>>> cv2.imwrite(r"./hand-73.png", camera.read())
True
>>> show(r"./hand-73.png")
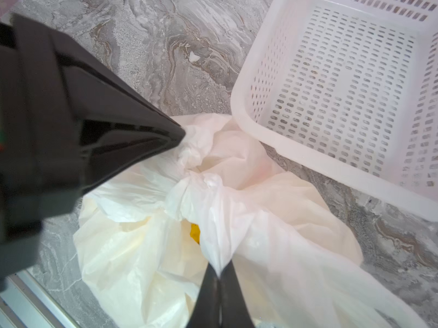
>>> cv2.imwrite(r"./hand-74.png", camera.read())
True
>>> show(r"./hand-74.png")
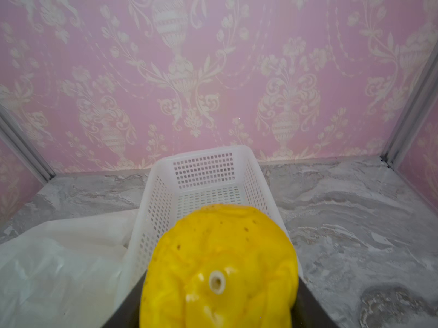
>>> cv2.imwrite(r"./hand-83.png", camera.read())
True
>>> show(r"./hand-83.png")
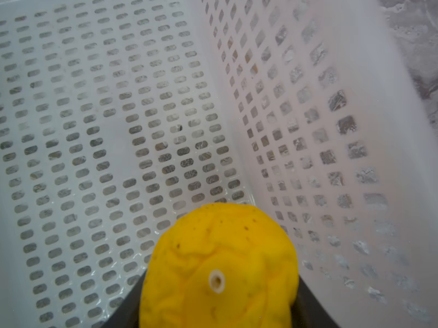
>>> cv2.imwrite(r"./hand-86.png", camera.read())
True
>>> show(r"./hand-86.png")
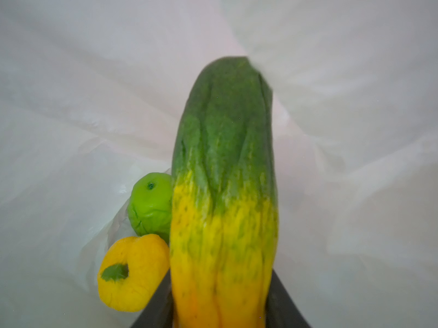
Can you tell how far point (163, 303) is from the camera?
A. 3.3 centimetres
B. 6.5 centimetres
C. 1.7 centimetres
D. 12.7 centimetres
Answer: B
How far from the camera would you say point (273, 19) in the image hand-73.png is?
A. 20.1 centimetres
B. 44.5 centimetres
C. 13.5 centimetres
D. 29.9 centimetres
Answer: A
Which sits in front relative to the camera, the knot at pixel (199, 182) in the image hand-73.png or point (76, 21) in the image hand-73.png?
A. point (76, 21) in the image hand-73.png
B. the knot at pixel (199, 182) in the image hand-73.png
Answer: B
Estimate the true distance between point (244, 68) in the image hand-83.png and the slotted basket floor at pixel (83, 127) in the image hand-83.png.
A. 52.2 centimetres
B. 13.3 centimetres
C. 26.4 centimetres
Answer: B
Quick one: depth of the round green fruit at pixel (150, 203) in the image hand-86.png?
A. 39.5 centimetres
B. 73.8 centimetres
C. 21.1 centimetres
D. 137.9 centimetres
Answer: C
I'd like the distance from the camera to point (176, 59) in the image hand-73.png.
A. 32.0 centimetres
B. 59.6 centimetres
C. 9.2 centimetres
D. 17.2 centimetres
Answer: A
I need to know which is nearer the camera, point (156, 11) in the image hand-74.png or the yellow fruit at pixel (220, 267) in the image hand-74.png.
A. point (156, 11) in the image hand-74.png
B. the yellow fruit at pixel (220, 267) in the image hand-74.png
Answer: B
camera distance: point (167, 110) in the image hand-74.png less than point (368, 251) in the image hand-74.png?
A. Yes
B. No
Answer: B
